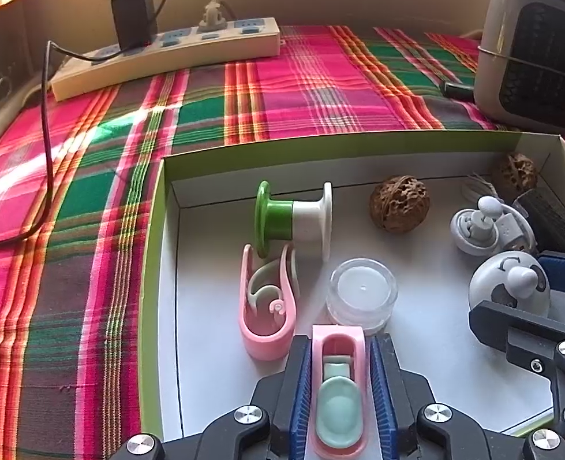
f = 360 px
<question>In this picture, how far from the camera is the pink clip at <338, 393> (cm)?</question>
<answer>I'd say 10.0 cm.</answer>
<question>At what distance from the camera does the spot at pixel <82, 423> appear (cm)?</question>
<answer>About 11.6 cm from the camera.</answer>
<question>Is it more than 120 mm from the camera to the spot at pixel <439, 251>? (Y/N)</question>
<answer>Y</answer>
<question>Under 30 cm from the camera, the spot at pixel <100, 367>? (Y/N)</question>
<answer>Y</answer>
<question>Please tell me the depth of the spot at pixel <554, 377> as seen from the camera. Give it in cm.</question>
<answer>7.7 cm or so.</answer>
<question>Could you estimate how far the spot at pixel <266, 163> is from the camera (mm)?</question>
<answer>Its depth is about 175 mm.</answer>
